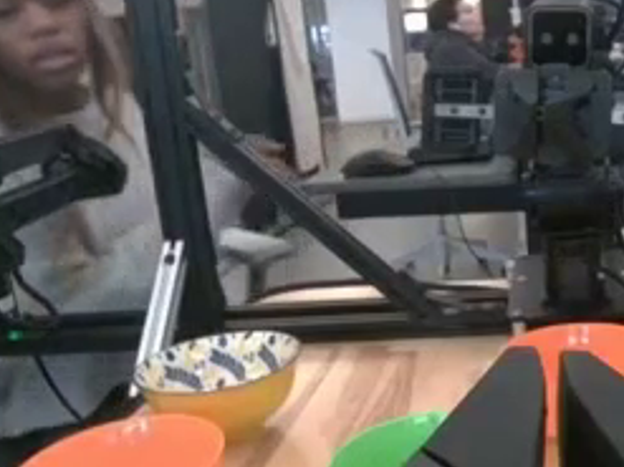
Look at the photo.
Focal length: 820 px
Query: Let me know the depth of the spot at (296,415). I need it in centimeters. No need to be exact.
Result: 64 centimeters
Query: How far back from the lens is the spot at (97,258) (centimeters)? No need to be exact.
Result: 96 centimeters
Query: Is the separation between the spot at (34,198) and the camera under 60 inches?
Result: yes
